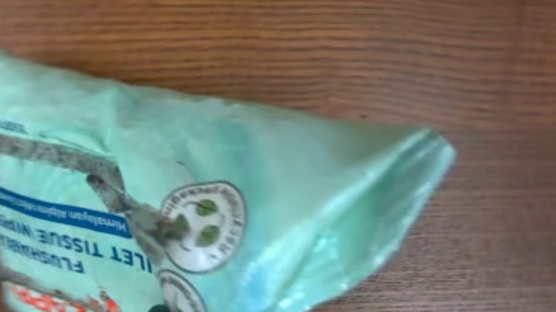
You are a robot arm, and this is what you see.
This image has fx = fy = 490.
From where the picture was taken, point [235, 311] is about 7.6 centimeters away.
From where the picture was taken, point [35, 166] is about 14.0 centimeters away.
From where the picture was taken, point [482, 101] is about 20.3 centimeters away.
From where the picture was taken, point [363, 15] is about 18.4 centimeters away.
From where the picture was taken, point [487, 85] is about 20.3 centimeters away.
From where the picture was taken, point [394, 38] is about 18.9 centimeters away.
